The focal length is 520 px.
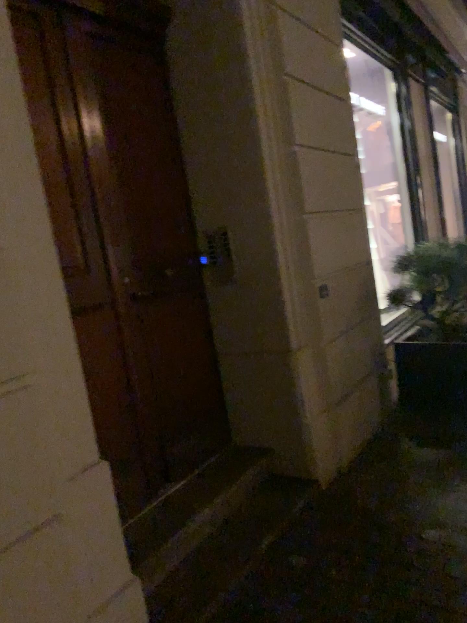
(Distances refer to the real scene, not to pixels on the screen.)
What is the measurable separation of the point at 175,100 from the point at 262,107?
21.5 inches

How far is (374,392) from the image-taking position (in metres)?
3.59

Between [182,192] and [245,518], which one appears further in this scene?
[182,192]

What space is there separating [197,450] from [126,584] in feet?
3.93

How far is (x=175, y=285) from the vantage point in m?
2.84

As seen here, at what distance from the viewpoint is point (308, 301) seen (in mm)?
2936

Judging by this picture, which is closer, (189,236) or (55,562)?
(55,562)

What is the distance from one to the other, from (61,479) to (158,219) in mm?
1634

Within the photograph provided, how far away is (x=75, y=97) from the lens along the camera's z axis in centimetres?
235

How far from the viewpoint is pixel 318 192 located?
10.1ft

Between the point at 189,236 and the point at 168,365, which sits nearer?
the point at 168,365

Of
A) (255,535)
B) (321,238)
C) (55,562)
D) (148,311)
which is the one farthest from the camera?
(321,238)

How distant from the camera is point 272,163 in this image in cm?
278

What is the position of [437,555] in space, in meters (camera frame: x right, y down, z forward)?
(0.84, 1.03, 2.13)

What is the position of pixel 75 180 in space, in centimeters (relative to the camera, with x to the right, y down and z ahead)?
(-70, -56, 231)

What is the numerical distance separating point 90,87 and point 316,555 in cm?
235

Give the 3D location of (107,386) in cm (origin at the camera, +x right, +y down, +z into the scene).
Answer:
(-57, 38, 237)

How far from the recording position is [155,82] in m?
2.85

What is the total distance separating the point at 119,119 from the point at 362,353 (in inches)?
82.0

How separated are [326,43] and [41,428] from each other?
115 inches

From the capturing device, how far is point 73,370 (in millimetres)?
1564

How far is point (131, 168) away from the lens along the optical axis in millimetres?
2625

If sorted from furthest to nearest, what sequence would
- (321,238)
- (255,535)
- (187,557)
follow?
1. (321,238)
2. (255,535)
3. (187,557)
